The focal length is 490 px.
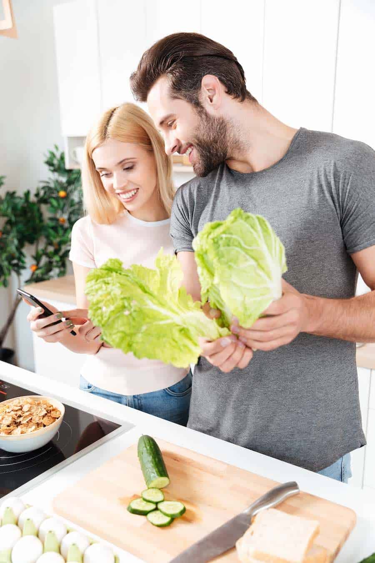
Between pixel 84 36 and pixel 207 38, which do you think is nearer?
pixel 207 38

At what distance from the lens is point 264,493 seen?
38.3 inches

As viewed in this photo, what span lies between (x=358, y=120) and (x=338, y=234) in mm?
1132

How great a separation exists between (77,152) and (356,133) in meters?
1.61

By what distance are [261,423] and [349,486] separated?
27 centimetres

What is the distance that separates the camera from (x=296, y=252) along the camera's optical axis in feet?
3.90

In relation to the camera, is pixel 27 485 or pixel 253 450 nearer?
pixel 27 485

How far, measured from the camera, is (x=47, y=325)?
1358mm

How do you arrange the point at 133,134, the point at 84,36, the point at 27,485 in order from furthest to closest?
the point at 84,36, the point at 133,134, the point at 27,485

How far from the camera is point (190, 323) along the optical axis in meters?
0.86

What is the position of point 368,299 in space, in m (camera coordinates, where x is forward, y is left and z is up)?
(1.08, -0.40, -0.04)

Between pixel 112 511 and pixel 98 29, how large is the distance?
2527 mm

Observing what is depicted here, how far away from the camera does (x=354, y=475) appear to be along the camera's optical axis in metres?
2.16

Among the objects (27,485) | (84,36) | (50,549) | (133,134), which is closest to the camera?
(50,549)

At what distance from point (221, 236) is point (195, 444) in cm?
63

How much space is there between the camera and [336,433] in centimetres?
125

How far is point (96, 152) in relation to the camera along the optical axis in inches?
61.1

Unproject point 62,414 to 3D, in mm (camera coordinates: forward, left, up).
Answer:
(1213, 308, -326)

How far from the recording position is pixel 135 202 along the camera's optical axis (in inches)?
62.7

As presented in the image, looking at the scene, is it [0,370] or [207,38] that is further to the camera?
[0,370]

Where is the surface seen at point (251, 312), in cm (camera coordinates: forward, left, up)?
(78, -10, -5)

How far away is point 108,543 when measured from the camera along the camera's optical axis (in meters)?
0.89

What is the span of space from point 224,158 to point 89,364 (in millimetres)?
858
